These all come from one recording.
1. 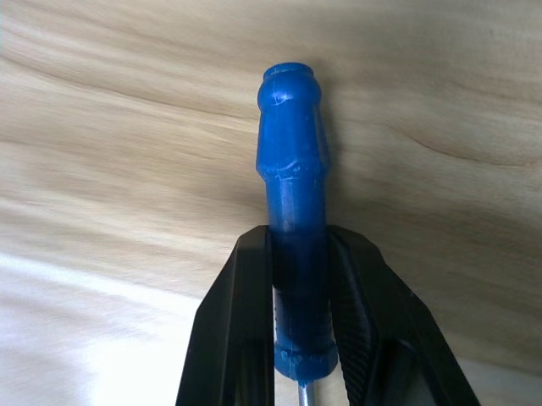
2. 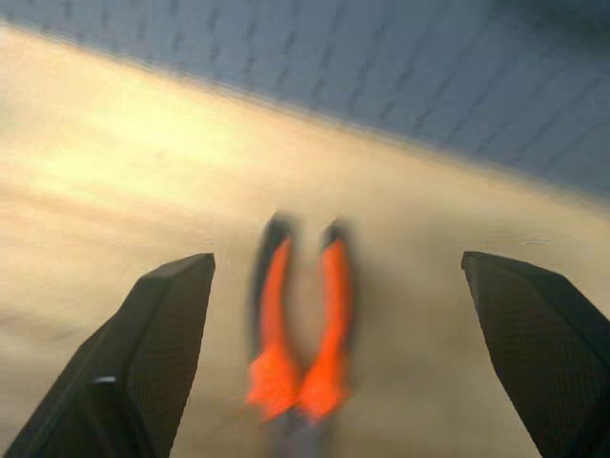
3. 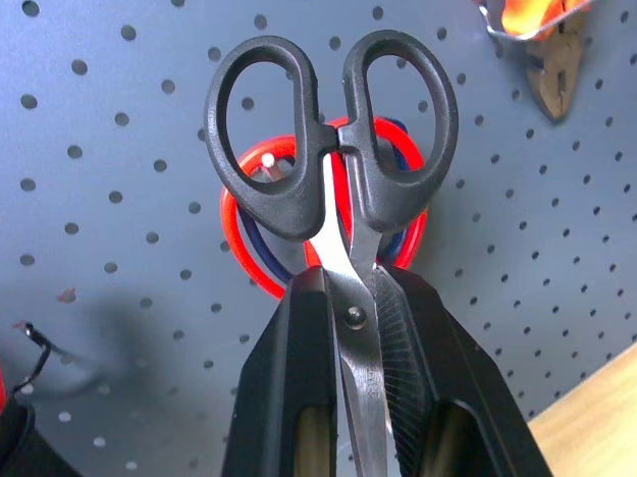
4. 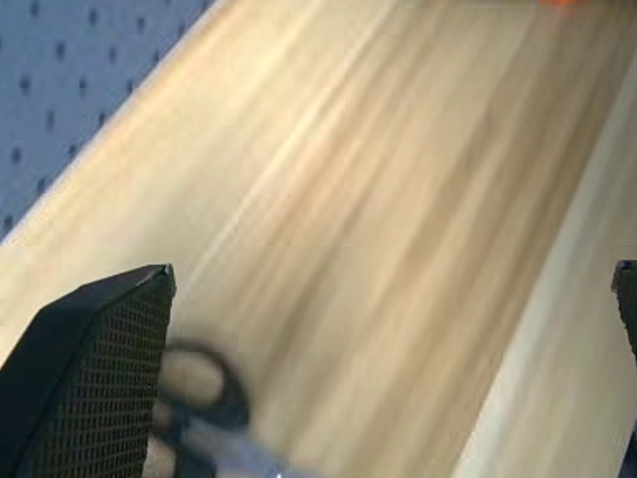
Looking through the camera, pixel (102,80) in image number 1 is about 12.6 centimetres away.
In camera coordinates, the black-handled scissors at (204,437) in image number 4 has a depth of 26.9 centimetres.
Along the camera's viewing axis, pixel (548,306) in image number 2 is 6.9 centimetres out.
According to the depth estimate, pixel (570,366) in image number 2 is 6.4 centimetres from the camera.
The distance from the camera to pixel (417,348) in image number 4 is 28.7 centimetres.
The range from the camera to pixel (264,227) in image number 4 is 31.8 centimetres.
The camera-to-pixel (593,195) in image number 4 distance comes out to 30.6 centimetres.
